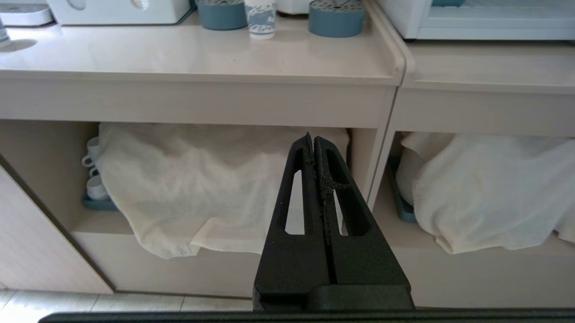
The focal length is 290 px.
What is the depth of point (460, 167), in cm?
70.5
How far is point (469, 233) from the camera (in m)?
0.776
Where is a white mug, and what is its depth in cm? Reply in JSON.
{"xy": [88, 160], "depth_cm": 87.2}
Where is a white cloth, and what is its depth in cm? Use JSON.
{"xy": [190, 174], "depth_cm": 77.6}
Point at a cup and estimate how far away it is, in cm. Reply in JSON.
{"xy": [266, 18], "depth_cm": 57.0}
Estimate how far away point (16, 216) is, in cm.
75.7
